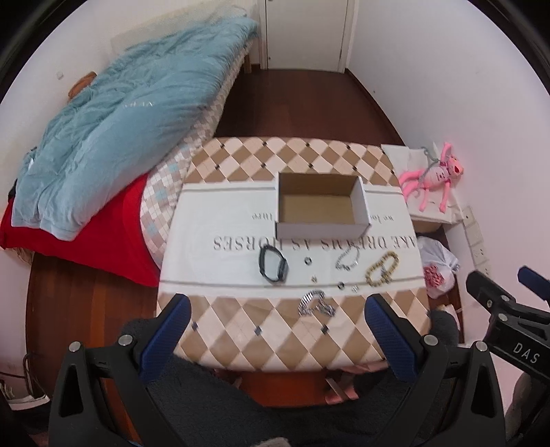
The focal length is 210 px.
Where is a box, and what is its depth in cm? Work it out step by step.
Location: (321, 207)
Opposite edges: (322, 173), (322, 240)
Span in pixels = 240 - 173 = 67 px
Physical span ≈ 14.0 cm
Depth = focal length · physical span / span in pixels = 210 · 14.0 / 67 = 43.9 cm
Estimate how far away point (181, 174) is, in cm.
50.8
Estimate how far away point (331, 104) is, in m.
1.432
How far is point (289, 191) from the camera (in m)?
0.469
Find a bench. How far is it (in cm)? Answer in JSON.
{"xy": [241, 330], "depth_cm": 34.8}
